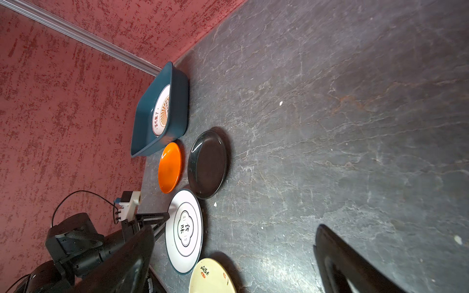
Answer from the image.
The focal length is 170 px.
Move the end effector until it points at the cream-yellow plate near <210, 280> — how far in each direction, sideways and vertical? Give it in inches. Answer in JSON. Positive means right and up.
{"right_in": -1.5, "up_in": -11.2}
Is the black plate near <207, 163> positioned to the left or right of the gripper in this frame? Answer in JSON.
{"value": "left"}
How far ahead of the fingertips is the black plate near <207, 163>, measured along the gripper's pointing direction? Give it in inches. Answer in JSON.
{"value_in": 11.1}
